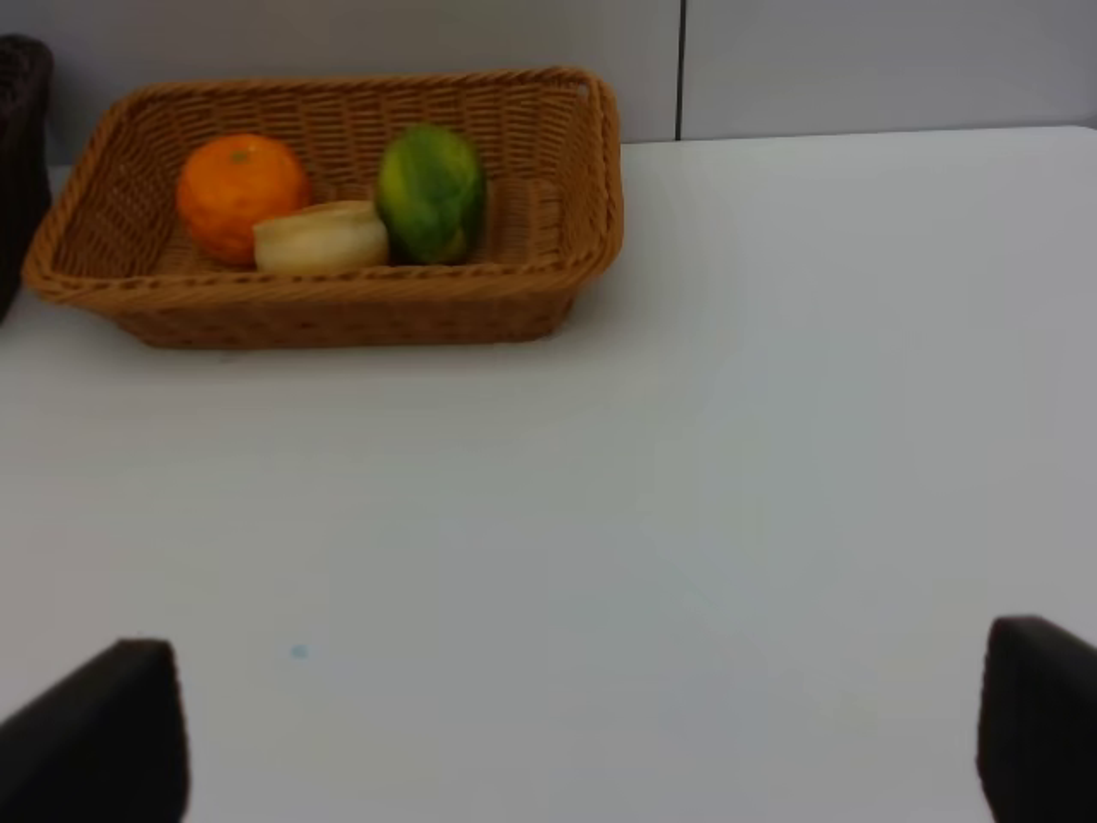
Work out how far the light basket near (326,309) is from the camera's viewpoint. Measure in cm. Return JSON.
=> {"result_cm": 52.5}
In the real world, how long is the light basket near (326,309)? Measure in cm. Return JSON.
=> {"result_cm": 30.1}
